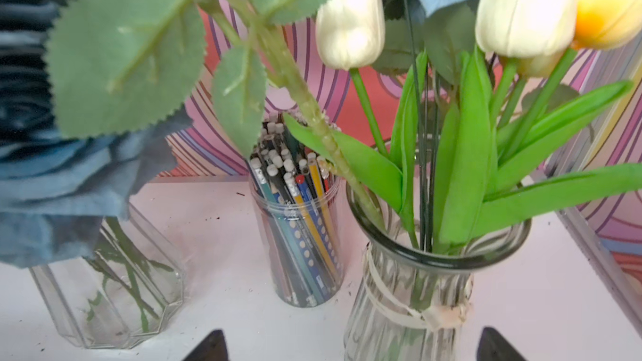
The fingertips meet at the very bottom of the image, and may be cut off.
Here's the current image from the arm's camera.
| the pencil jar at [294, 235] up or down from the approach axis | Down. |
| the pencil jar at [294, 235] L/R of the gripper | Left. |
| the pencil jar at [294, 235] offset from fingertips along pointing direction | 0.167 m. |
